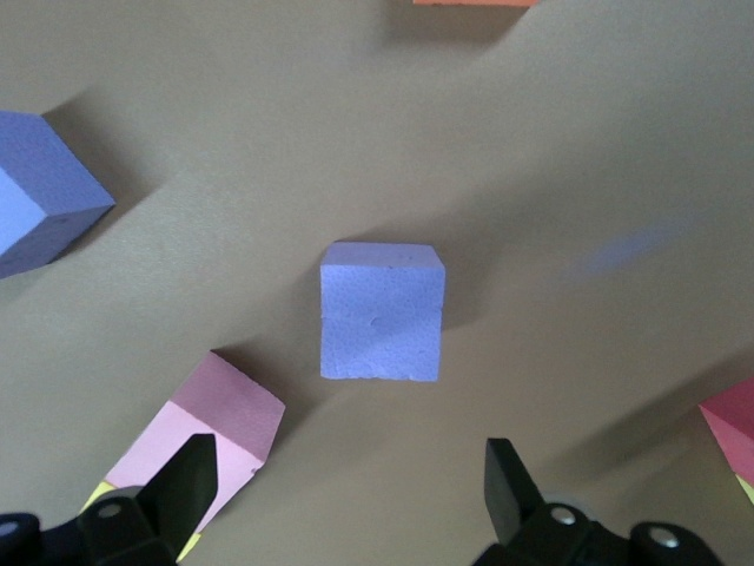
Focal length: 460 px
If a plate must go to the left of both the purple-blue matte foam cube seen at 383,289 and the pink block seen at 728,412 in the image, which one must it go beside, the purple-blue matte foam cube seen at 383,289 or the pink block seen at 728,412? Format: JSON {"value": "the purple-blue matte foam cube"}
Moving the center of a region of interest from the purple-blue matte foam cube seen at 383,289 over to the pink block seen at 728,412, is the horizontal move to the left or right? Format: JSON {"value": "right"}
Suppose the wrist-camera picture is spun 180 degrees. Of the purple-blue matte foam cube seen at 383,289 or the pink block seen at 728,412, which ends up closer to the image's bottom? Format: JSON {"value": "the purple-blue matte foam cube"}
